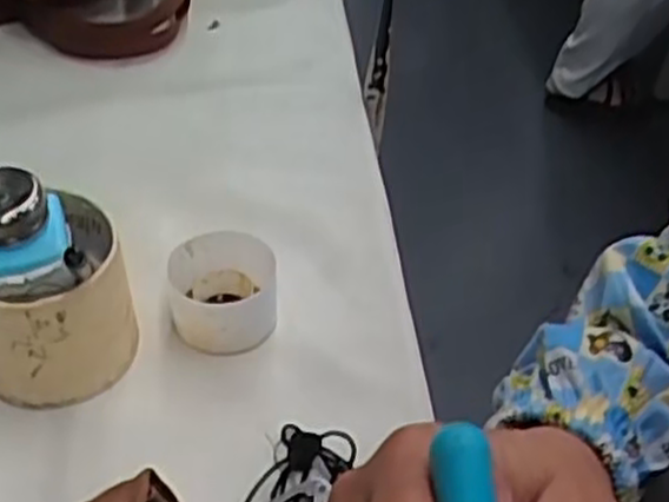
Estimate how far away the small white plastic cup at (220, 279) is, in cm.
51.9
